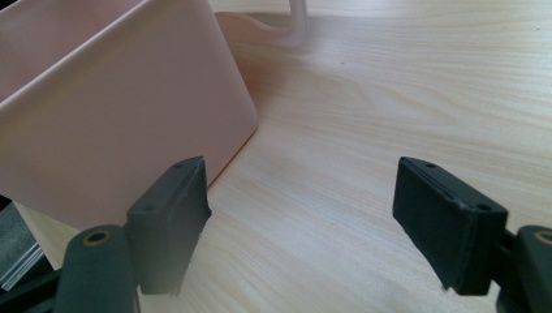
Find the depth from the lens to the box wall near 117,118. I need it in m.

0.150 m

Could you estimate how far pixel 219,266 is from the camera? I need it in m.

0.188 m

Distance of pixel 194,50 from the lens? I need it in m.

0.171 m

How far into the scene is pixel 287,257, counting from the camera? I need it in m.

0.178 m

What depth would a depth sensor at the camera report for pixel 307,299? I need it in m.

0.161 m

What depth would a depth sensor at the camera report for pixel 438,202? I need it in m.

0.077 m

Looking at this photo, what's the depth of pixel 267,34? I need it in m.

0.322 m

